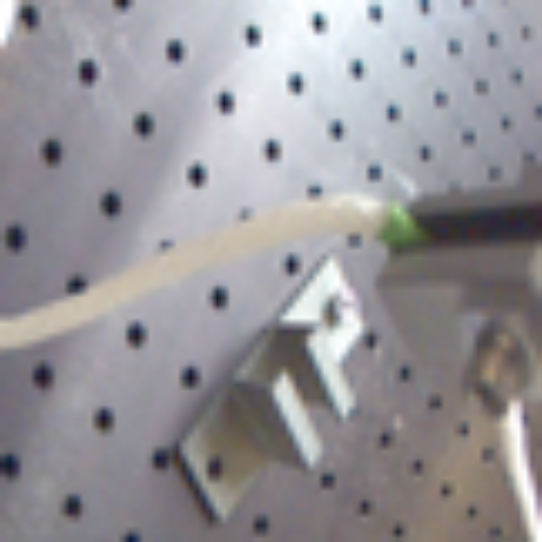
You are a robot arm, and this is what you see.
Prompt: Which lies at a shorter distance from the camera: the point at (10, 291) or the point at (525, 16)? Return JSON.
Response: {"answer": "point at (10, 291)"}

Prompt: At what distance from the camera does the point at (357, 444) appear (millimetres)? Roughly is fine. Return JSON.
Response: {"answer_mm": 297}

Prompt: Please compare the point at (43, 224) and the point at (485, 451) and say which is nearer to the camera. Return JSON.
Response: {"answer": "point at (43, 224)"}

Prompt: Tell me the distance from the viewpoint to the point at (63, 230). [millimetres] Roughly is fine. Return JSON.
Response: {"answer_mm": 222}

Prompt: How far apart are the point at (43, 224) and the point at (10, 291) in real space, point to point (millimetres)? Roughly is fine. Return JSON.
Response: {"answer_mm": 20}

